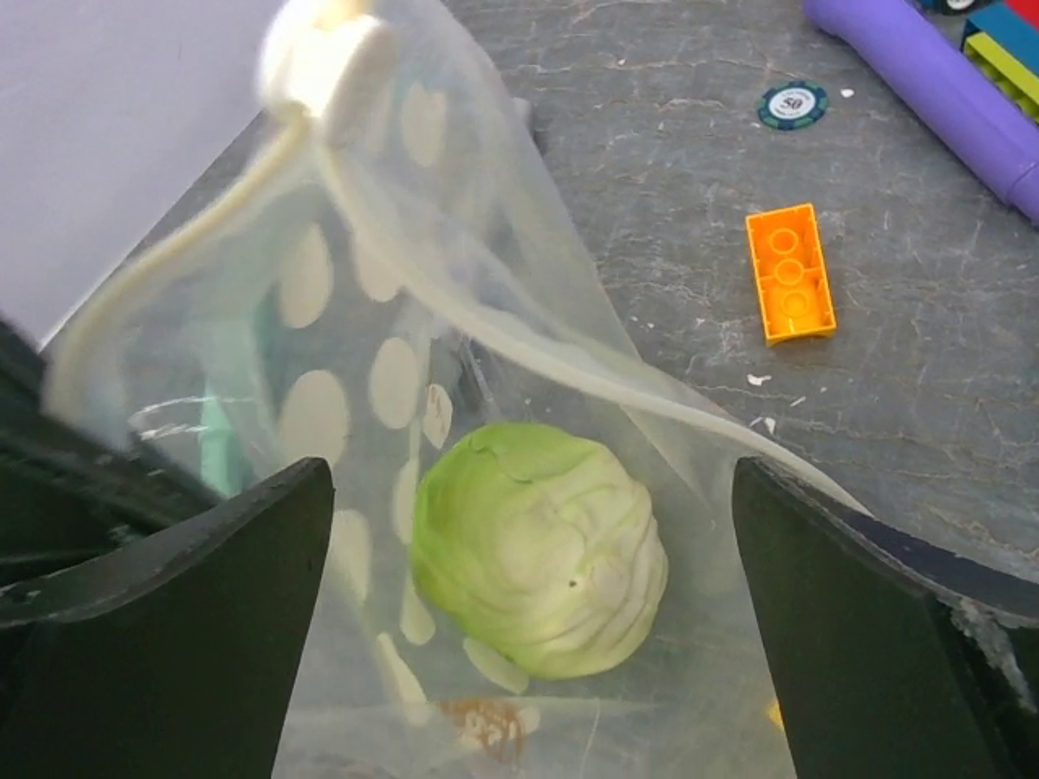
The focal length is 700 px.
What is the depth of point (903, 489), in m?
0.297
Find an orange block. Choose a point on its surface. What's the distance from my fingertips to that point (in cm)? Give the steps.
Where the fingertips would meet: pixel (531, 471), depth ≈ 15.0 cm
Orange block: pixel (783, 231), depth ≈ 34.1 cm
Forward = object depth − fingertip depth = 34.1 − 15.0 = 19.1 cm
Right of the fingertips ≈ 12.1 cm
Down from the fingertips ≈ -9.5 cm
Distance = √(forward² + right² + down²) = √(19.1² + 12.1² + (-9.5)²) = 24.5 cm
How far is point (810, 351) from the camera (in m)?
0.342
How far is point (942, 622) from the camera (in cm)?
7.2
